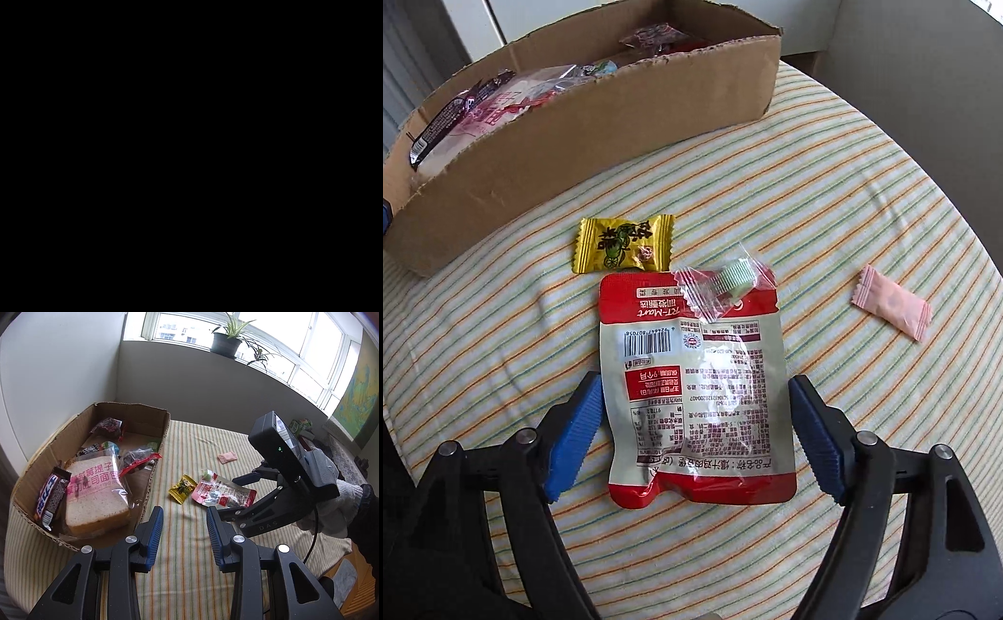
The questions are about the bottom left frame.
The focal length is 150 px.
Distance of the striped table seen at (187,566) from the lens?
15 centimeters
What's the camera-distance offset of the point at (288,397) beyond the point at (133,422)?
44 centimeters
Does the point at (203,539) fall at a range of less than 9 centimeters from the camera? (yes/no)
no
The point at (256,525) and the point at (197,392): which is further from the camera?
the point at (197,392)
